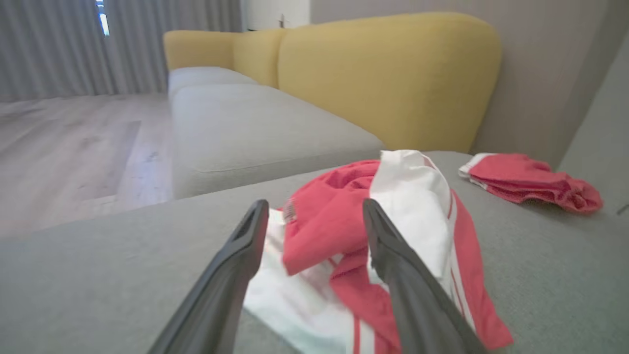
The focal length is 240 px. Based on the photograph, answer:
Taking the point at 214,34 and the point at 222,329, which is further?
the point at 214,34

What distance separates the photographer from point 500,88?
0.732 meters

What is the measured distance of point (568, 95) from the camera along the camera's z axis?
0.597m

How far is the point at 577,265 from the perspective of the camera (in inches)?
9.66

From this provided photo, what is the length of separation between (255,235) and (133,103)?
120.05 inches

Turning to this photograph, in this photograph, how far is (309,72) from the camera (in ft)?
3.724

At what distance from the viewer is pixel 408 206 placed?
0.158 metres

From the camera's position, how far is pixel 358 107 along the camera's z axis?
2.792 ft

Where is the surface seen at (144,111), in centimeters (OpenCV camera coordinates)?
(-153.2, -69.1, 211.2)

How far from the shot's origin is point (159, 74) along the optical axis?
9.450 feet

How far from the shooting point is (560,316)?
193mm

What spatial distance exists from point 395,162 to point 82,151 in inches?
71.68

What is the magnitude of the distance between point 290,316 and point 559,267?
0.939ft

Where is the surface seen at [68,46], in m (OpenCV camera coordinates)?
(-2.626, -1.506, 2.376)

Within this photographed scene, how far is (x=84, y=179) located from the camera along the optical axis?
107.4cm

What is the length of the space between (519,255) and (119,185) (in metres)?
1.354

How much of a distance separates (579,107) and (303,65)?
105.6 cm

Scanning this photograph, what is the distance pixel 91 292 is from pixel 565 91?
100.0 cm

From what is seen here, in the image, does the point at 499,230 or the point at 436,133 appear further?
the point at 436,133

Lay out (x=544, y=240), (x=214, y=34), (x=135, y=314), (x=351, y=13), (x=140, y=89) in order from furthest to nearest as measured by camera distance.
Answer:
1. (x=140, y=89)
2. (x=214, y=34)
3. (x=351, y=13)
4. (x=544, y=240)
5. (x=135, y=314)

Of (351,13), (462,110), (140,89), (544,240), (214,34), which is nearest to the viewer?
(544,240)

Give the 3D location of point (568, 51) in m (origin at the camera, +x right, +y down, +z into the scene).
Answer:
(0.654, -0.353, 0.575)

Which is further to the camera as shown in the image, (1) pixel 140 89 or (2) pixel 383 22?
(1) pixel 140 89
